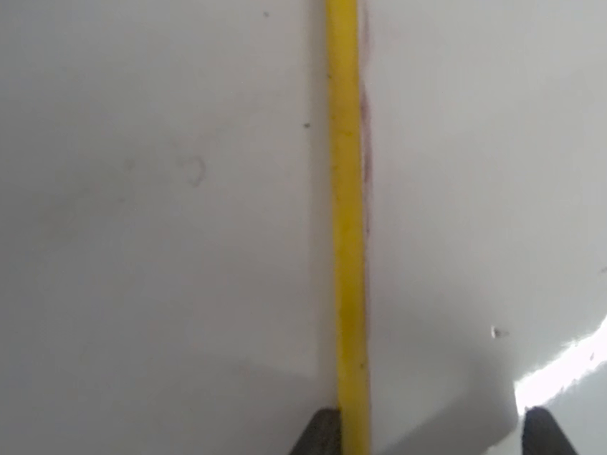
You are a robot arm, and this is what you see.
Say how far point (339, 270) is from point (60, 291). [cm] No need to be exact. Approximately 4 cm.
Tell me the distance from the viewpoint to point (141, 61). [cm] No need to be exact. Point (141, 61) sits about 8 cm away.
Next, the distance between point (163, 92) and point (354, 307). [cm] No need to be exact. About 5 cm apart.
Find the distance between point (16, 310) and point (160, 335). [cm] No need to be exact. About 2 cm, straight-line.
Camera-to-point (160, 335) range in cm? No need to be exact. 9 cm or so.
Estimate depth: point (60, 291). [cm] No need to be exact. I'd say 9 cm.
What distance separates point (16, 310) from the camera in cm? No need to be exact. It's roughly 9 cm from the lens.
